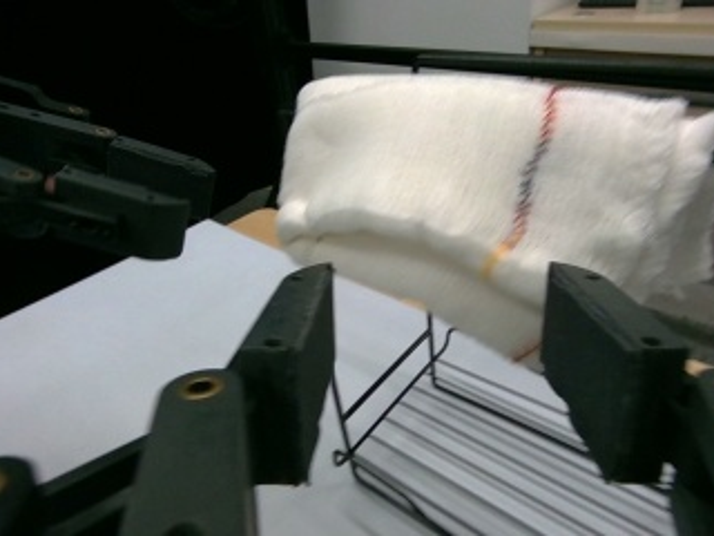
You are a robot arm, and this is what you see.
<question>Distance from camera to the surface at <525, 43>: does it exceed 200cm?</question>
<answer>no</answer>
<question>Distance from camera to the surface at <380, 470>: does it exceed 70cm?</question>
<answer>no</answer>
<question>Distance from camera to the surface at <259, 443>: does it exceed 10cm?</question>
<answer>no</answer>
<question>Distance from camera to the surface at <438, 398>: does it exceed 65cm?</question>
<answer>no</answer>
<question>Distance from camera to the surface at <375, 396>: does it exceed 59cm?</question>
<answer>no</answer>
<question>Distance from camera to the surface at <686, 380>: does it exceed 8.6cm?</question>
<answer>no</answer>
